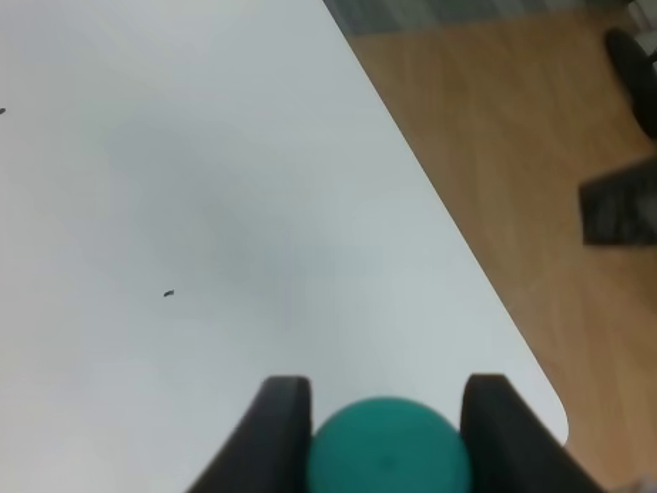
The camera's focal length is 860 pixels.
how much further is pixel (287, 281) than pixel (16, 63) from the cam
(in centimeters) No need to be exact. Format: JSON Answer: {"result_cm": 8}
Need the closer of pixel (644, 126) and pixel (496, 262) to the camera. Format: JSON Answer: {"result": "pixel (496, 262)"}
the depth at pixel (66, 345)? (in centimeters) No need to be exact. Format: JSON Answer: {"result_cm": 44}
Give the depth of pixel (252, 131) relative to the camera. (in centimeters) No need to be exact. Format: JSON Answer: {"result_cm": 62}
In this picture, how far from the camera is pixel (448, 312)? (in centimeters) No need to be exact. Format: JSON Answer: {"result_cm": 70}
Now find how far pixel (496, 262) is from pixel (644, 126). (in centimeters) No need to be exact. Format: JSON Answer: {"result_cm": 183}
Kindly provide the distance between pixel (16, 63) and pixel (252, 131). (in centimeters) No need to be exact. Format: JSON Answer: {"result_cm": 18}
